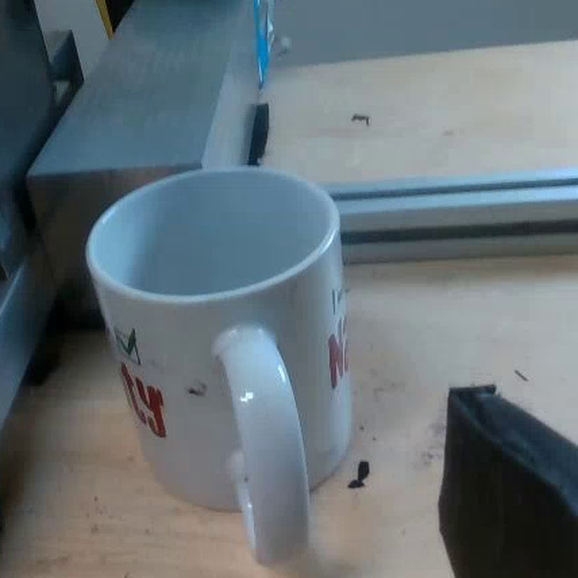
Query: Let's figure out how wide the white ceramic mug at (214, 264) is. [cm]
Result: 7.6 centimetres.
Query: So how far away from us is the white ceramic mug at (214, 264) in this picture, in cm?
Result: 31.5 centimetres.
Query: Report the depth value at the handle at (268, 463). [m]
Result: 0.218 metres.
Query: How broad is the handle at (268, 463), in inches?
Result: 0.6 inches.
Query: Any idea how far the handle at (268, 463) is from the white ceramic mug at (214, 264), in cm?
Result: 11.3 centimetres.
